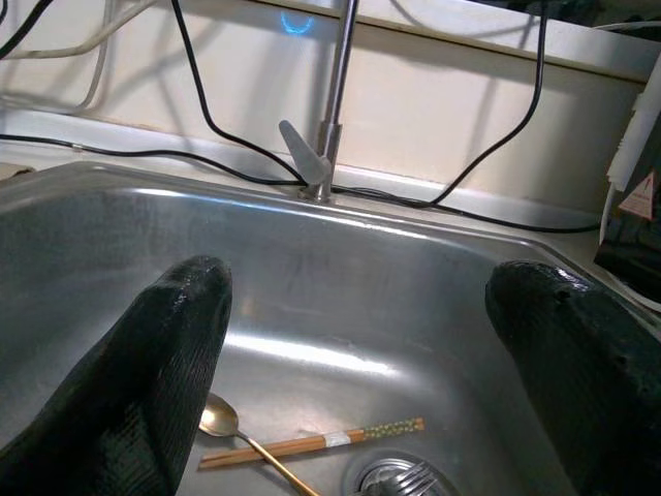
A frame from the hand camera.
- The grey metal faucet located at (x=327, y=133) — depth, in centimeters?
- About 47.4 cm from the camera.
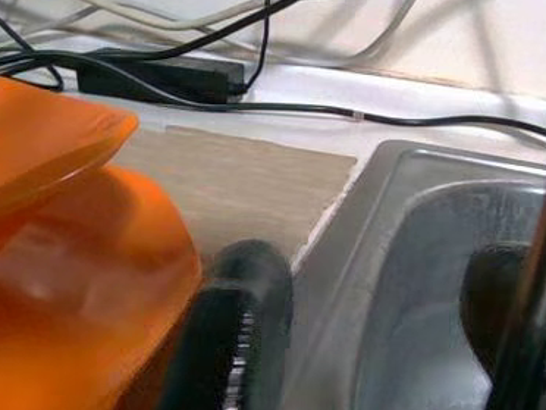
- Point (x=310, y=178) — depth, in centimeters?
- About 37.9 cm from the camera.
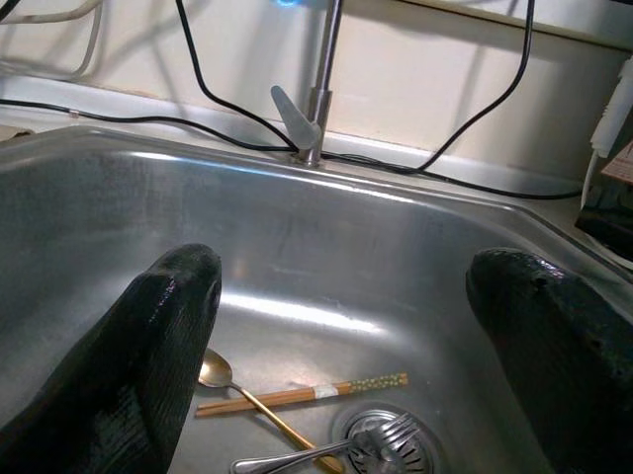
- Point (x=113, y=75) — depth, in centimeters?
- About 52.3 cm from the camera.
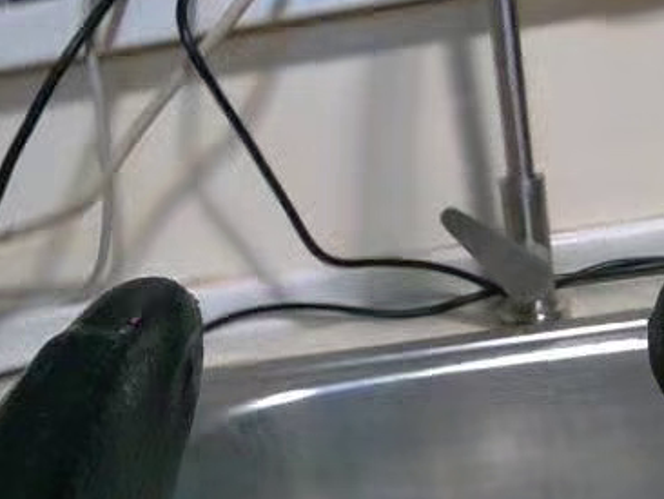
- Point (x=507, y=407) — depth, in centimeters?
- About 42.9 cm from the camera.
